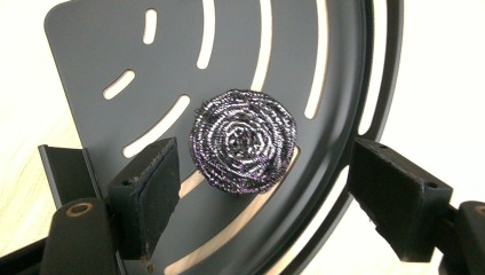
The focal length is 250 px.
Compared with the round steel-wool scourer seen at (x=243, y=134), the dark grey quarter-round slotted tray seen at (x=95, y=28) sits to the left in the photo.
The vertical direction in the picture that takes the dark grey quarter-round slotted tray seen at (x=95, y=28) to the round steel-wool scourer seen at (x=243, y=134) is down.
